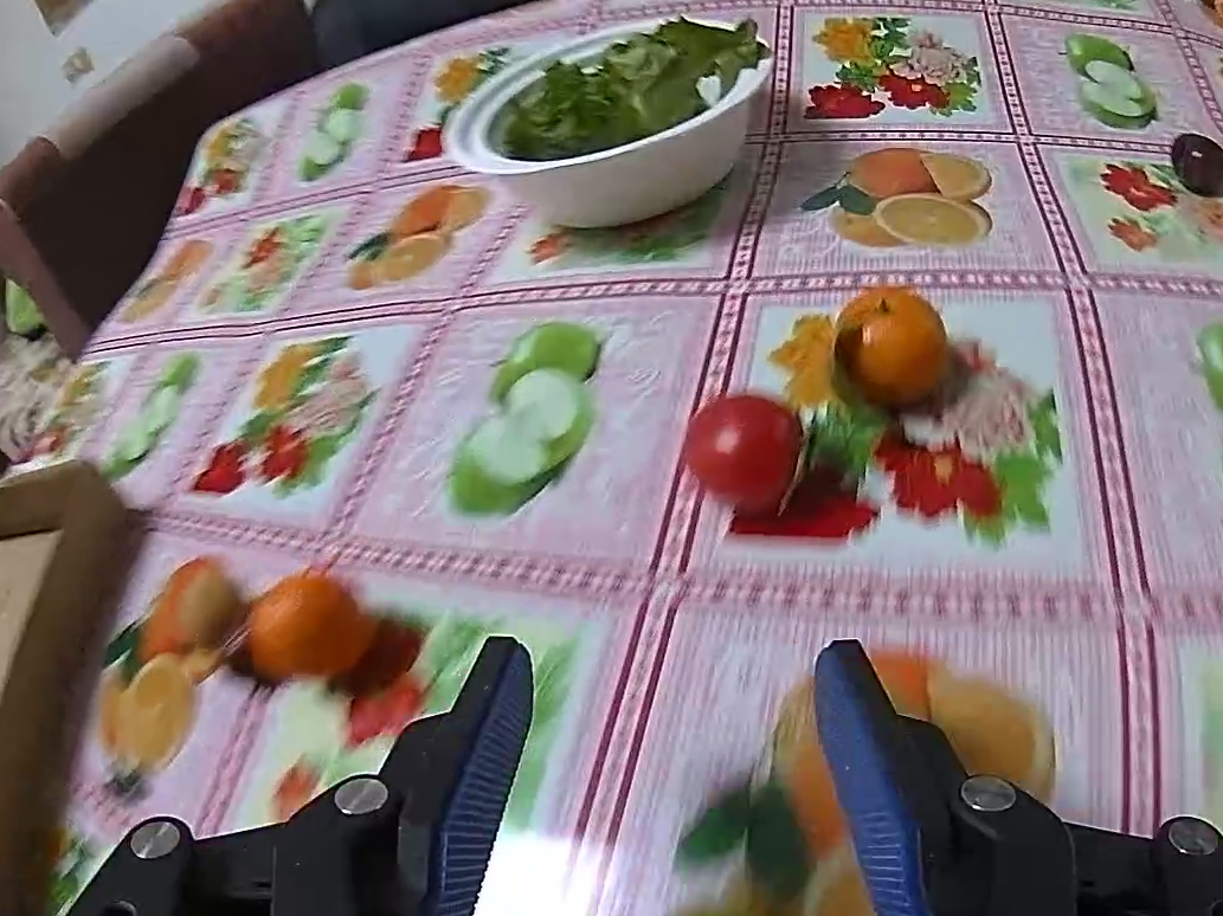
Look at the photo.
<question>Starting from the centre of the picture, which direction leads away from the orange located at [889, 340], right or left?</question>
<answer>left</answer>
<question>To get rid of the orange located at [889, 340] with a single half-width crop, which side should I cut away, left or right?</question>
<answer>right</answer>
